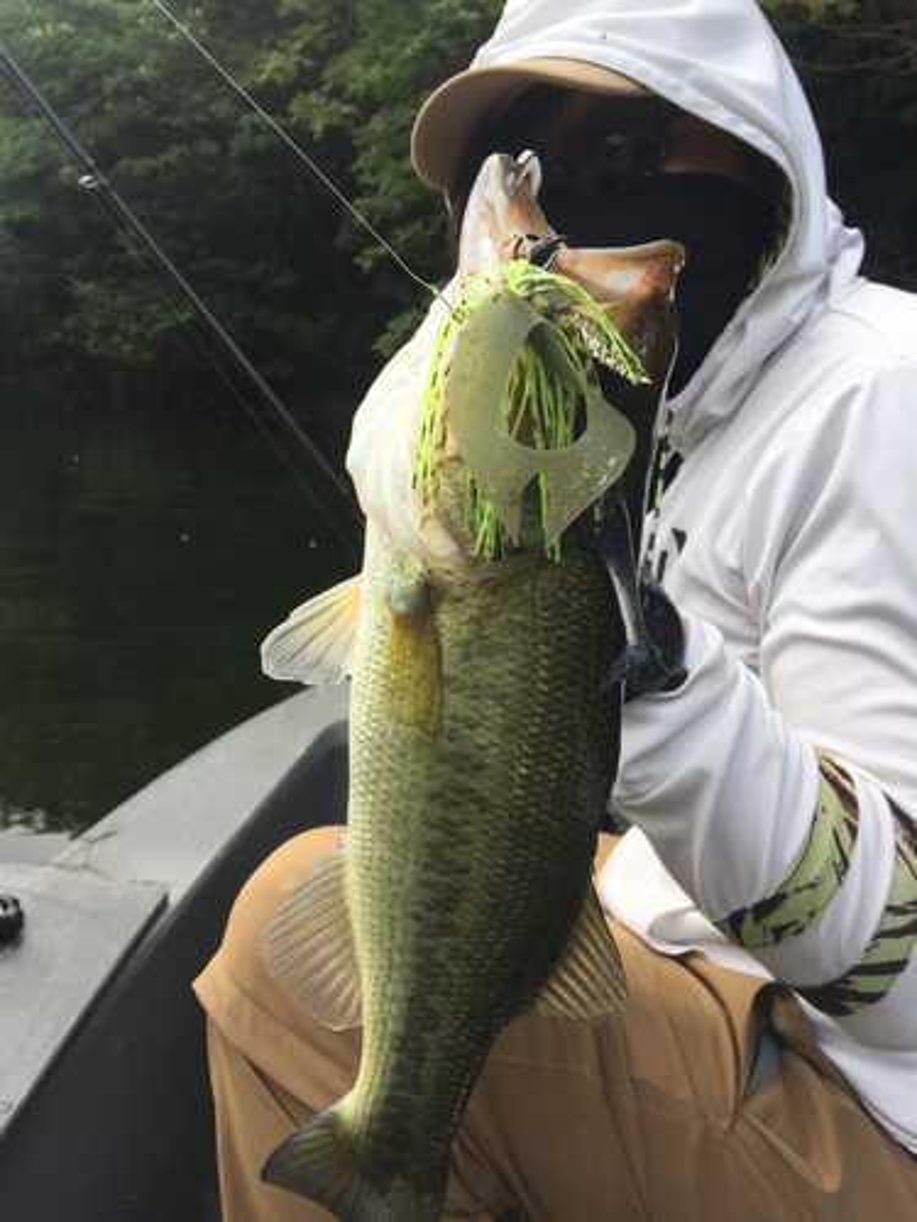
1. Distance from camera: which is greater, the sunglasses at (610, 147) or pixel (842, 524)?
sunglasses at (610, 147)
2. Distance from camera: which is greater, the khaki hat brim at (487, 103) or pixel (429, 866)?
khaki hat brim at (487, 103)
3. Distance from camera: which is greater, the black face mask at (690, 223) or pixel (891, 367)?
black face mask at (690, 223)
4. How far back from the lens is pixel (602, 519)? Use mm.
740
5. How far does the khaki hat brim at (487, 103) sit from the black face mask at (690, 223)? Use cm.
16.3
